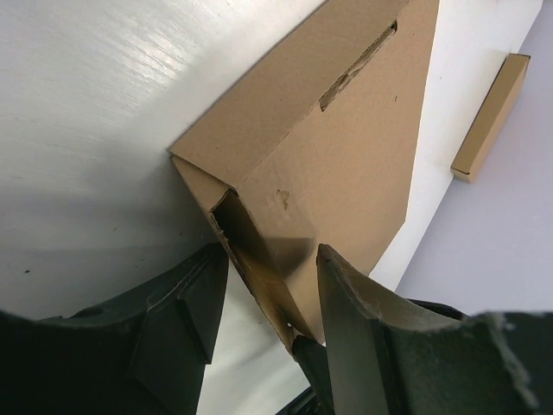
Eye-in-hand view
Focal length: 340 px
What distance is the paper box located at (x=346, y=147) from the camera at, in cm?
13.4
Tell me: the spot at (x=296, y=248) or the spot at (x=486, y=229), which is nearer the camera?
spot at (x=296, y=248)
What distance separates the paper box located at (x=346, y=147) from the spot at (x=486, y=229), in cm?
65.1
Which is the far one, the spot at (x=303, y=209) or the spot at (x=517, y=213)?
spot at (x=517, y=213)
Is it the spot at (x=31, y=194) or the spot at (x=282, y=238) that's closer to the camera?
spot at (x=31, y=194)
Check whether the distance from the camera to the spot at (x=254, y=49) exceeds 5.9cm.
yes
Report the point-to-point distance between the spot at (x=303, y=209) and the spot at (x=31, y=194). In cm, please.
8.3
